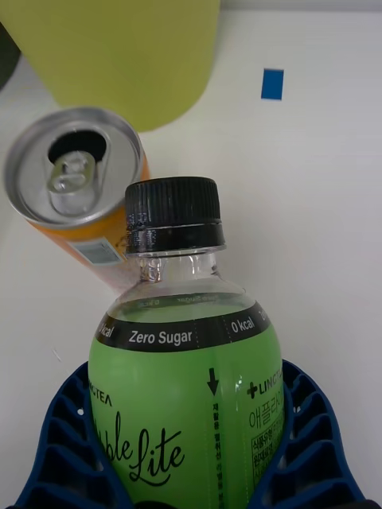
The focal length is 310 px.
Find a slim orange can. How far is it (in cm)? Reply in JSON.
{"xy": [75, 179], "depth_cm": 10.6}
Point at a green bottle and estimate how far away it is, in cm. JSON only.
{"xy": [183, 384], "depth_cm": 8.2}
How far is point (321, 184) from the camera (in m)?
0.247
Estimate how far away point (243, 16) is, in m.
0.309
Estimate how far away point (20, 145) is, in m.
0.110
